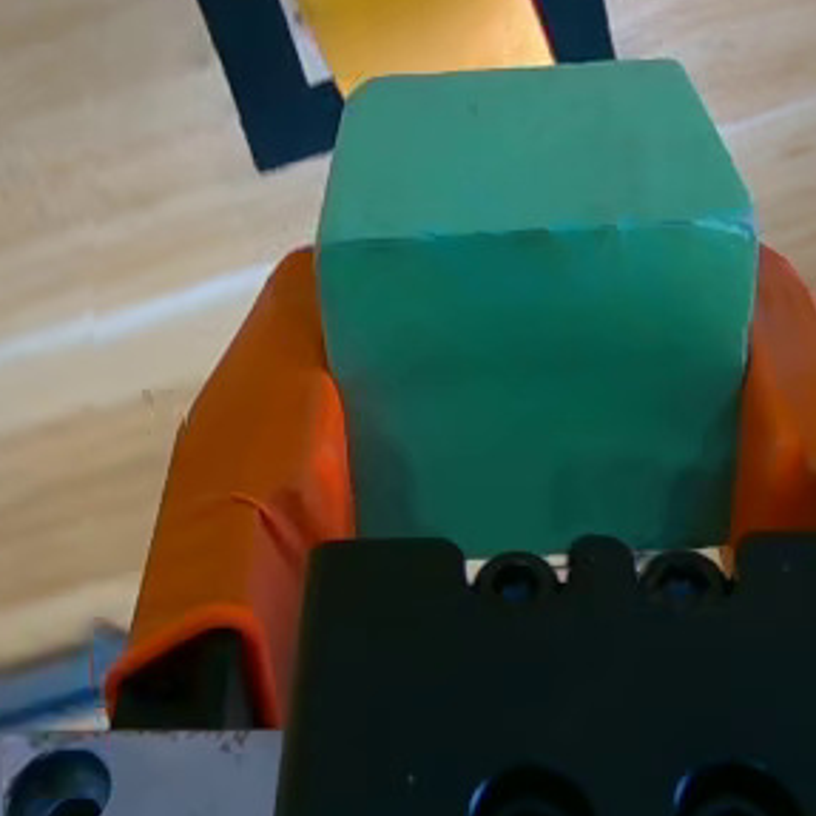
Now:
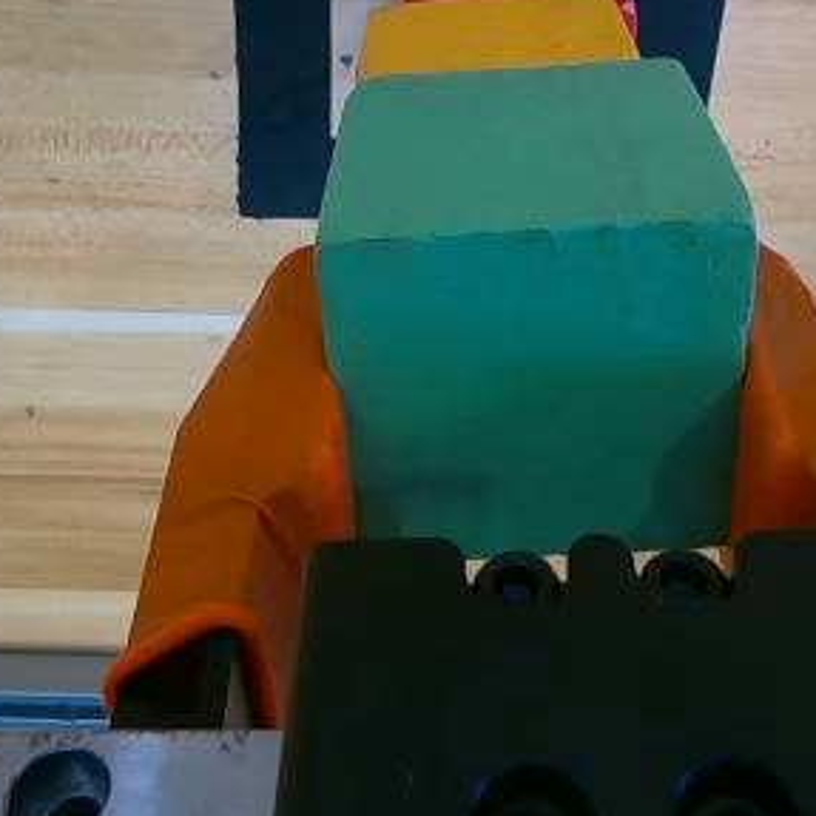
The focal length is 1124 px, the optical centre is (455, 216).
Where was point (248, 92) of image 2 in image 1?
[232, 69]
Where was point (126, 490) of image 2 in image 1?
hidden
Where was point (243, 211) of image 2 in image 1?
[260, 167]
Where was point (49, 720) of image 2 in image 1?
hidden
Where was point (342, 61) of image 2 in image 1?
[295, 19]
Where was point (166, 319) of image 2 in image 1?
[232, 280]
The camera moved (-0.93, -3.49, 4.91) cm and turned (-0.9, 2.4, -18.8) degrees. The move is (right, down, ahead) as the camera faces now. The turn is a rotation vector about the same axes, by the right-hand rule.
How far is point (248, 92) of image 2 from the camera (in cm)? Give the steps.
Match in image 1: (232, 69)
Lens distortion: small
Corrected for the turn = (232, 69) rotated by (0.9, -2.4, 18.8) degrees = (246, -22)
Disparity in y = -22 - 92 = -114 px
Pixels from centre = -22 - 216 = -238 px
Depth = (focal length * move down - pixels from centre * move ahead) / disparity = (1124 * (-3.49) - (-238) * 4.91) / (-114) = (-3922.76 - (-1168.58)) / (-114) = -2754.18 / (-114) = 24.2 cm
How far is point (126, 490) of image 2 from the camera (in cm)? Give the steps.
Match in image 1: hidden, so can't triangulate
Estimated depth: about 29.1 cm
